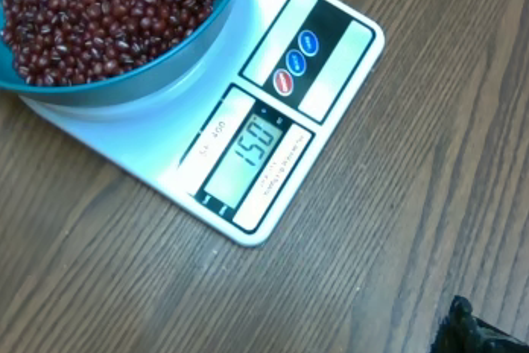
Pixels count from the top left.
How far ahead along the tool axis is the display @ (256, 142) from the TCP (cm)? To be level with the display @ (256, 142), the gripper must still advance 18.2 cm.
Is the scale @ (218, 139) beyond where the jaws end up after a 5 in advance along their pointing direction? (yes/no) yes
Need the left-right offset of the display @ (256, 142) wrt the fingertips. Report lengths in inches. Lining my fingers up with the display @ (256, 142) takes a sideways move of 1.1 in right.
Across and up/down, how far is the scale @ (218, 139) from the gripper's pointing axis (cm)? The in-plane displacement from the gripper axis to the scale @ (218, 139) amounts to 0.6 cm right and 3.8 cm down.
